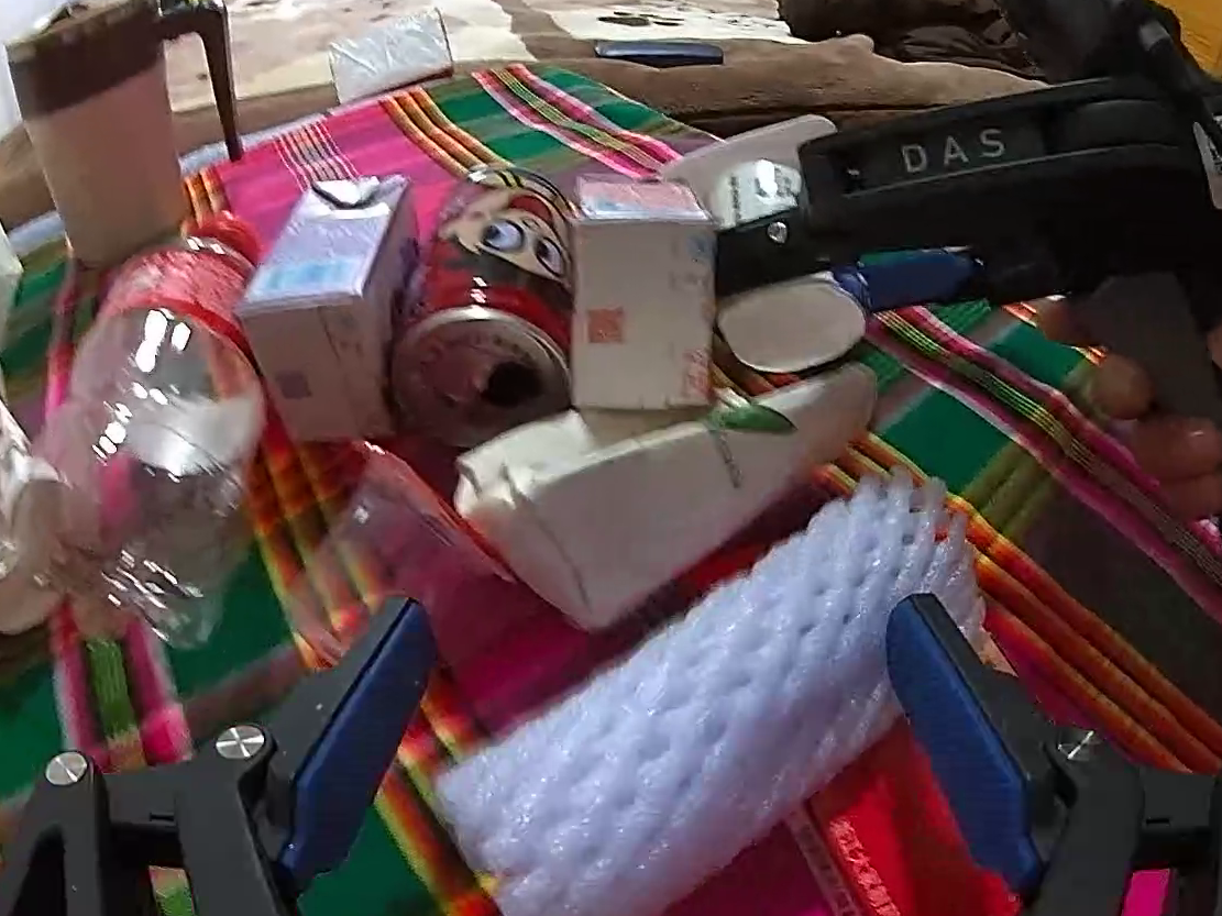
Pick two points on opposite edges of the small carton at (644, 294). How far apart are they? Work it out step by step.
True size ≈ 3.4 cm
Edge pixels: (573, 294), (714, 294)
Size in pixels = 714 - 573 = 141 px
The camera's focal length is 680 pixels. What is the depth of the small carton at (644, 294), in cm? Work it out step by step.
Distance from the camera = focal length · true size / size in pixels = 680 · 3.4 / 141 = 16.4 cm
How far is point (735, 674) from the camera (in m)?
0.111
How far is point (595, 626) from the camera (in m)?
0.138
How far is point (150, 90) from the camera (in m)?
0.225
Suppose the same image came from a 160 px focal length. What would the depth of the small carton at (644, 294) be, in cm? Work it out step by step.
Distance from the camera = focal length · true size / size in pixels = 160 · 3.4 / 141 = 3.9 cm
